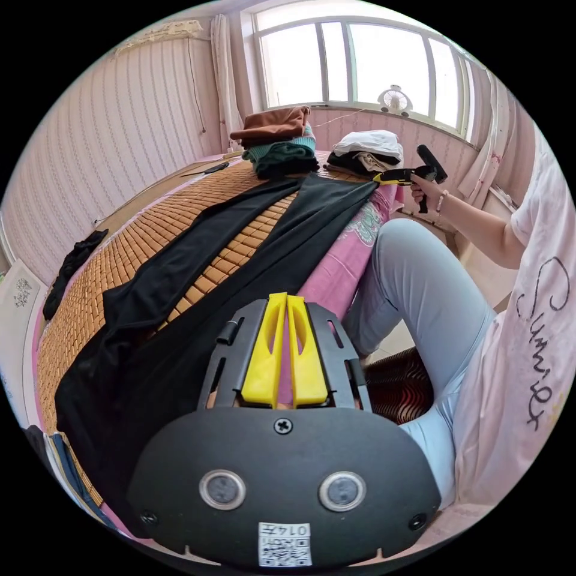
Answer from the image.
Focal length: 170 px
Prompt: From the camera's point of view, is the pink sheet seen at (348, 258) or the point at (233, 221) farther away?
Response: The point at (233, 221).

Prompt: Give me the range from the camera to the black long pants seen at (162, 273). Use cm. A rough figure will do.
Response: 36 cm.

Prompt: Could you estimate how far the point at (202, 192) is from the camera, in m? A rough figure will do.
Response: 0.73 m.

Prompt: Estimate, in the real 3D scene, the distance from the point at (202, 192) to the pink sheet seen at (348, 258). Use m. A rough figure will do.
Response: 0.84 m.

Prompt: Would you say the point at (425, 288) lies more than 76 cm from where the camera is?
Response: Nope.

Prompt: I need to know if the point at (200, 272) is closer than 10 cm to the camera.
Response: Nope.

